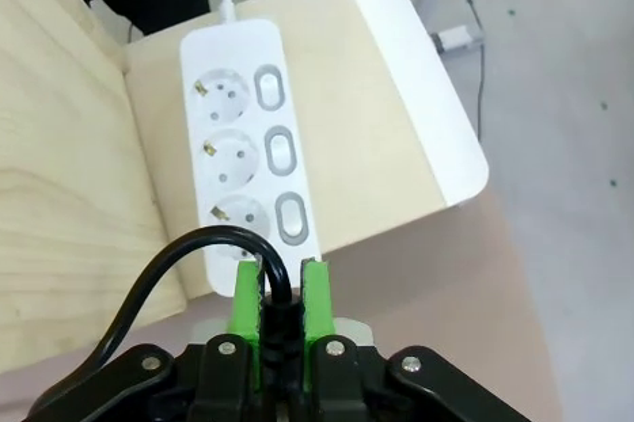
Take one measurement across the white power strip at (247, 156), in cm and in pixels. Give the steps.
Real size ≈ 7.0 cm
Endpoints: (192, 166), (301, 147)
Size in pixels = √((301 - 192)² + (166 - 147)²) = 111 px
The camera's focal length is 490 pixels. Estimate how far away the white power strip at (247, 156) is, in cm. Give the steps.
Distance = focal length · real size / size in pixels = 490 · 7.0 / 111 = 30.9 cm
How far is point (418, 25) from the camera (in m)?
0.353
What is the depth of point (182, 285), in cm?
33.1
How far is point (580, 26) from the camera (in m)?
1.338
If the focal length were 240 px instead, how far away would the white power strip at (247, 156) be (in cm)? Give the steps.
Distance = focal length · real size / size in pixels = 240 · 7.0 / 111 = 15.1 cm
